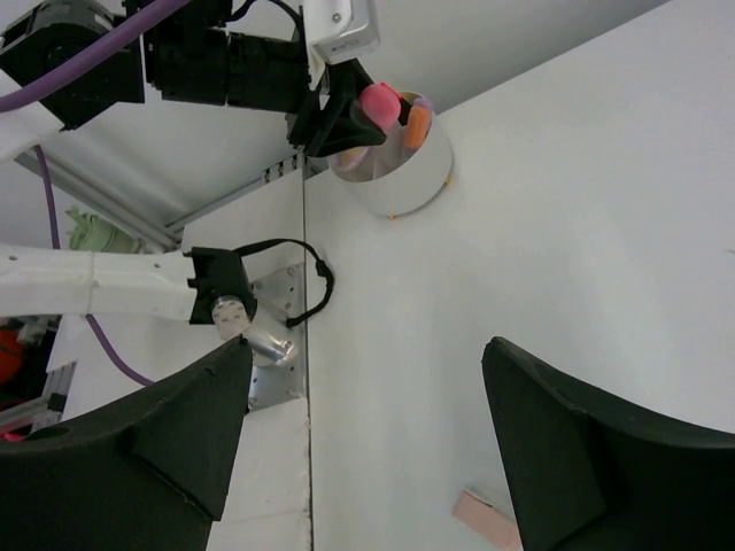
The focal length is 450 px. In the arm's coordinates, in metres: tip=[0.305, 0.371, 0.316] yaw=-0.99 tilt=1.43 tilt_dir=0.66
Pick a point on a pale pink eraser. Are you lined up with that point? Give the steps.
Pale pink eraser: at (473, 511)
Going straight down, the gripper lands at: (541, 477)
Error right in the picture ≈ -0.056 m
Error up in the picture ≈ -0.027 m
Picture right, in the arm's axes = (cos(yaw), sin(yaw)) = (cos(-0.99), sin(-0.99)) = (0.549, -0.836)
Picture up, in the arm's axes = (-sin(yaw), cos(yaw)) = (0.836, 0.549)
Move = error right × picture right + error up × picture up = -0.056 × (0.549, -0.836) + (-0.027) × (0.836, 0.549) = (-0.053, 0.032) m
Goal = tip + move = (0.305, 0.371) + (-0.053, 0.032) = (0.252, 0.403) m
Distance to move = √((-0.053)² + 0.032²) = 0.062 m
Lined up (within 0.02 m)? 0.062 ≥ 0.02, so no
